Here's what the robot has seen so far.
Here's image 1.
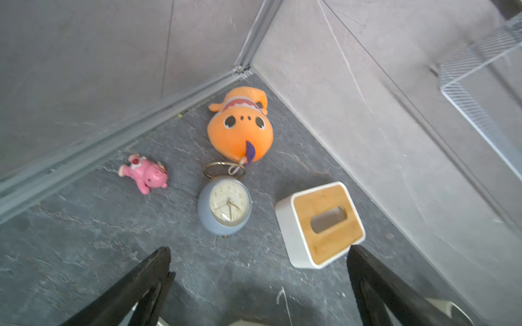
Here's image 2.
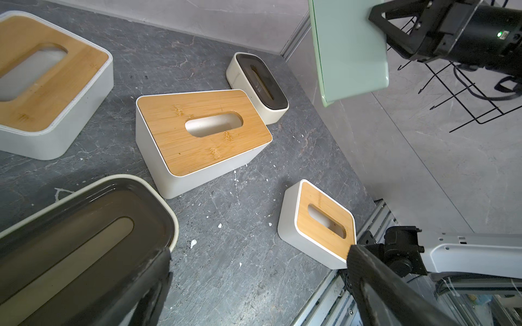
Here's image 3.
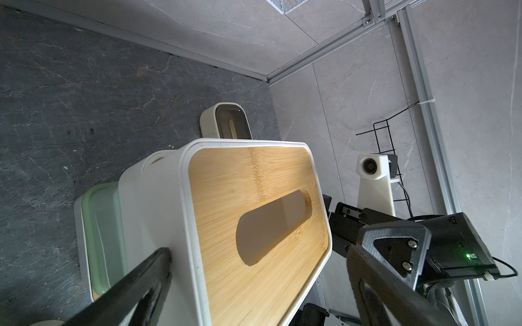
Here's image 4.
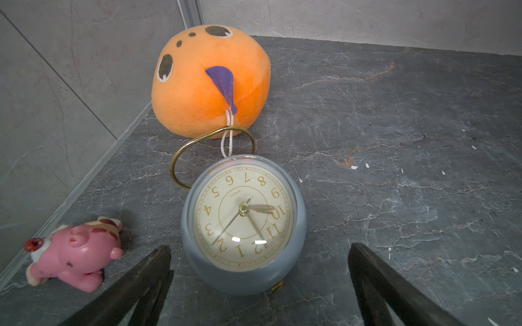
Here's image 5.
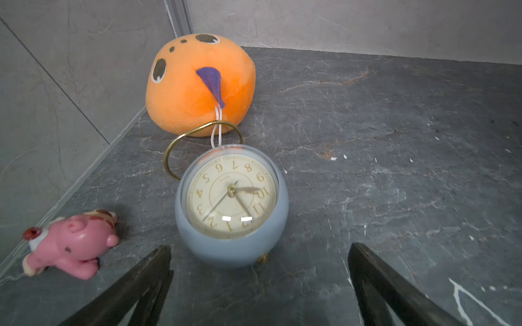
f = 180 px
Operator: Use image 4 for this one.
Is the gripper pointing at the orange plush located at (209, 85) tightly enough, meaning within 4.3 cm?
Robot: No.
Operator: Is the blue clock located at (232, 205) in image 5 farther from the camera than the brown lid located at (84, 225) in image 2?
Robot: No.
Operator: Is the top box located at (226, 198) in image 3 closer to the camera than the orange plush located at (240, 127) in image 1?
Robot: Yes.
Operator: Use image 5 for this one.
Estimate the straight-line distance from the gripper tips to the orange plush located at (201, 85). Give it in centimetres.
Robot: 13.8 cm.
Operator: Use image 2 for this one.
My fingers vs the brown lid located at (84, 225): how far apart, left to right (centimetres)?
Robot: 18.6 cm left.
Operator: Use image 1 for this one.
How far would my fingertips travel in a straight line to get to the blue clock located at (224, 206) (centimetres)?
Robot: 19.7 cm.
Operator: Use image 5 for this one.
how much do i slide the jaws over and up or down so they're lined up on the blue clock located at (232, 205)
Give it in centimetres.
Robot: 2.0 cm left, 0.1 cm up.
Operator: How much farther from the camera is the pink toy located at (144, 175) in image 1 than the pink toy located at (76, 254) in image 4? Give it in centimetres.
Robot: 14.5 cm.
